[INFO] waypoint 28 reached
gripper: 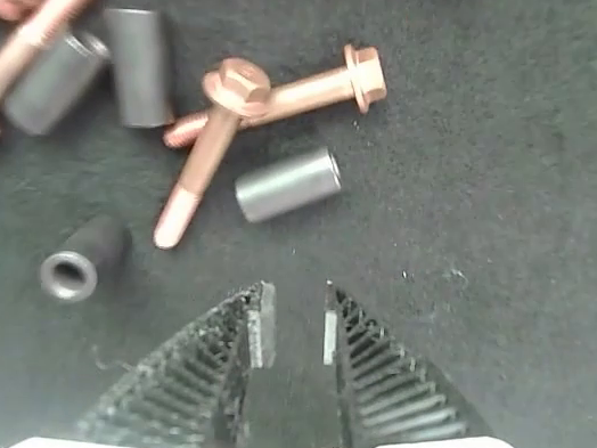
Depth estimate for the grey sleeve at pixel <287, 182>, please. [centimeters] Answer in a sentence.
I'd estimate 18.5 cm.
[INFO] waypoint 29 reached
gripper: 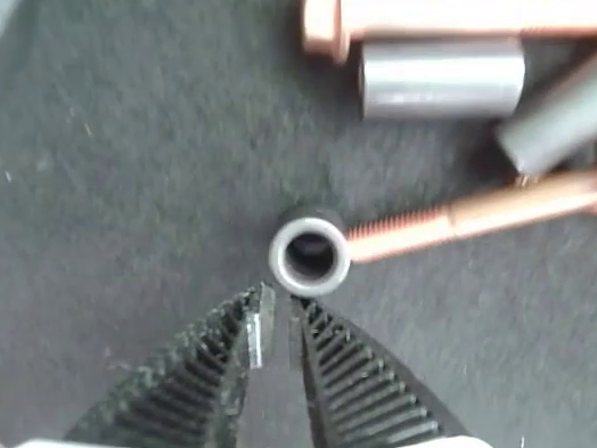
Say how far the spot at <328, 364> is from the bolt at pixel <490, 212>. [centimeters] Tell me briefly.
Close to 6.8 cm.
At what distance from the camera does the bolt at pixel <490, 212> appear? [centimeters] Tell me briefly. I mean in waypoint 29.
Close to 14.2 cm.
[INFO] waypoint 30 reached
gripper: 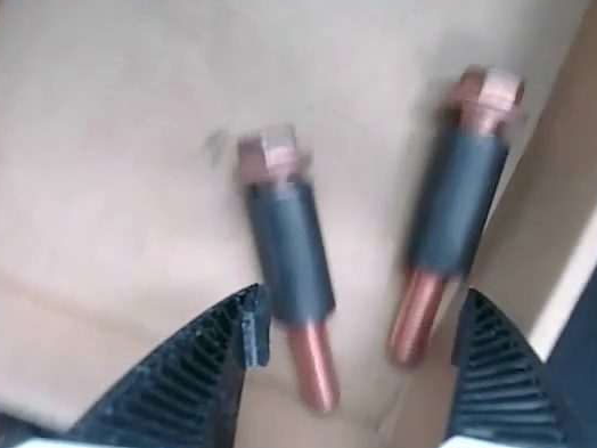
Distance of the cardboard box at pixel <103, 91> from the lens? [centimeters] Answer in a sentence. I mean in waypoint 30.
The depth is 14.8 cm.
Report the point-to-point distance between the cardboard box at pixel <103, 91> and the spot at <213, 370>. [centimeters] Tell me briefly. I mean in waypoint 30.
approx 9.0 cm
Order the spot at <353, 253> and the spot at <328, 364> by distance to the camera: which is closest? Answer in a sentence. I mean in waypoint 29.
The spot at <328, 364> is the nearer one.
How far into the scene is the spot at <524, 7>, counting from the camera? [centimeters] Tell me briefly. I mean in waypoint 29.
Roughly 12.3 cm.
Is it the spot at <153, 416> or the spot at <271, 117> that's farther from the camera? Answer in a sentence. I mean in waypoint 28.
My answer is the spot at <271, 117>.
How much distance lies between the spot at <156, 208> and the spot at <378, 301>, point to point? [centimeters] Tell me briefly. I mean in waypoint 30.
About 7.2 cm, straight-line.
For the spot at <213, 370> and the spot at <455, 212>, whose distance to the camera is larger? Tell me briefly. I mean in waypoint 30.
The spot at <455, 212>.
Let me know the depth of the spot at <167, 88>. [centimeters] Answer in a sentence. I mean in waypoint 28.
It's 17.8 cm away.
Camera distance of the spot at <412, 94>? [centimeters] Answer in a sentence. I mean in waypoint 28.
It's 18.4 cm away.
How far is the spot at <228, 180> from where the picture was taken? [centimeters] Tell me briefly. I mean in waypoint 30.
15.1 cm from the camera.
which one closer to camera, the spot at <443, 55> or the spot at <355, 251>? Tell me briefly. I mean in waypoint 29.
The spot at <443, 55>.
